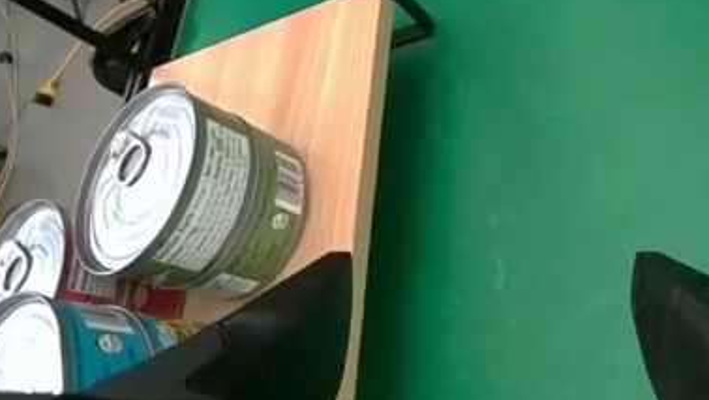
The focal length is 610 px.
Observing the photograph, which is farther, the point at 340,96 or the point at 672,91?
the point at 340,96

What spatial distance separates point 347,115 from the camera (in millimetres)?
290

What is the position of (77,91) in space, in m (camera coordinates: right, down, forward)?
(-1.151, -0.461, 2.691)

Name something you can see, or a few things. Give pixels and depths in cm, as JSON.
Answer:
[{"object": "shelf", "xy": [336, 158], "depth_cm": 28.5}]

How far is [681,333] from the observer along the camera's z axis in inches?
3.35

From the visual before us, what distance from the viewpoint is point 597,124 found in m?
0.254

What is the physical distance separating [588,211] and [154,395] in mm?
217

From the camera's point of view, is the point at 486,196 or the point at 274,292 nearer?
the point at 274,292

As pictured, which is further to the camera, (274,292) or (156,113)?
(156,113)

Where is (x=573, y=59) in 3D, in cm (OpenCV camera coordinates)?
(10.2, -6.6, 27.2)

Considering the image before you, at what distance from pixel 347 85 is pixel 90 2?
300.8 cm

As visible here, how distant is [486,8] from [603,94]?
0.297ft

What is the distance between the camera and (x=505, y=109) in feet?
0.942

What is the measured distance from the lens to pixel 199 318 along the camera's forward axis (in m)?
0.313

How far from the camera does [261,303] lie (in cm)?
8.7

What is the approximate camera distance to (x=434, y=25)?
336 millimetres

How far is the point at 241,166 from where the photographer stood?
0.847 ft
